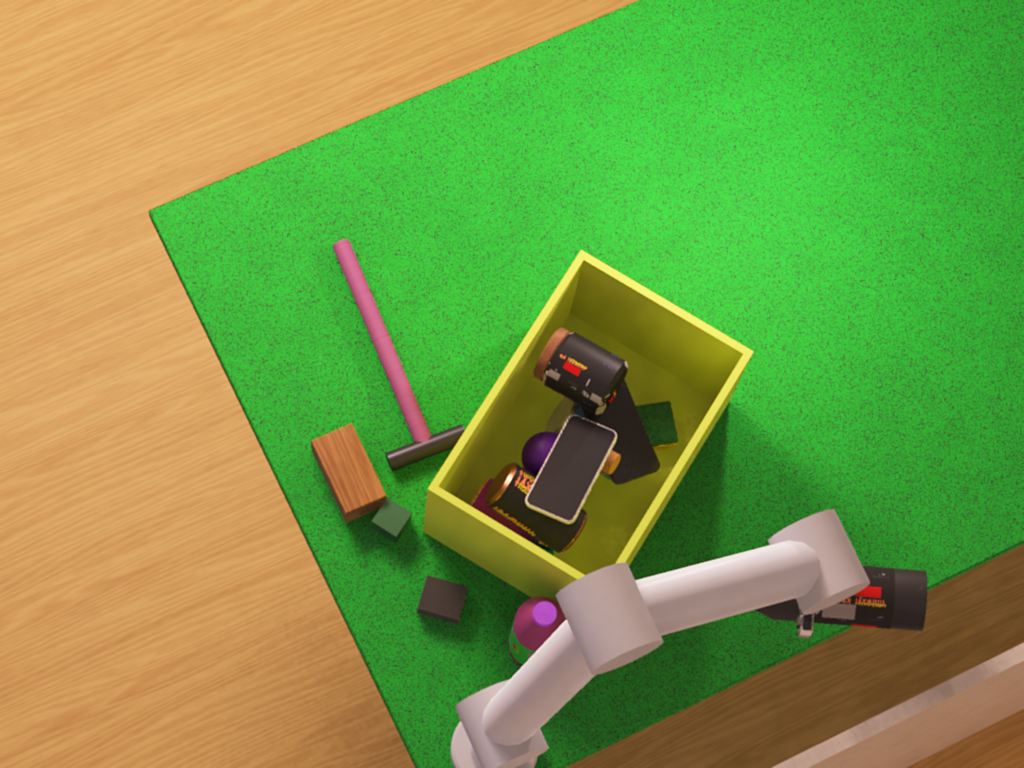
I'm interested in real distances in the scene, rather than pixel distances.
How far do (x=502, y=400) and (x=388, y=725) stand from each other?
1078 millimetres

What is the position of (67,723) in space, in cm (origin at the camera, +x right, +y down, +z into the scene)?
(-73.3, 56.0, 432.0)

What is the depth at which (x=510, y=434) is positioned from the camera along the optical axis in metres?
3.559

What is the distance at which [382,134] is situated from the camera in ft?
12.078

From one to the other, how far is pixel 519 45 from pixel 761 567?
1.993 m

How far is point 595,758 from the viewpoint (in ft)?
14.295

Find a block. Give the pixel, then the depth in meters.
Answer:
(442,599), 3.459 meters

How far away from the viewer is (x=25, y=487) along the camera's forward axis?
4434 millimetres

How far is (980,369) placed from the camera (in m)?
3.633

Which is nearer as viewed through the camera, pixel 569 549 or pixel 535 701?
pixel 535 701

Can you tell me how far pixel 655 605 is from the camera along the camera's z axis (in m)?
2.836

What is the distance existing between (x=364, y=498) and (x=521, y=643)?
299 millimetres

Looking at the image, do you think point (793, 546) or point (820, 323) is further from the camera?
point (820, 323)

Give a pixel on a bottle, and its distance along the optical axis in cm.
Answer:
(533,627), 331.6 cm

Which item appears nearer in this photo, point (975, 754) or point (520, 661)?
point (520, 661)

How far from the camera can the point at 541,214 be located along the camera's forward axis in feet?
12.009

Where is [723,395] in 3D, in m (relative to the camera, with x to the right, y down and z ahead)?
(0.272, 0.015, 3.366)

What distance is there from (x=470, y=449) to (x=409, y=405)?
0.162 meters

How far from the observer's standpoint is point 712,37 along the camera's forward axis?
3.758 meters
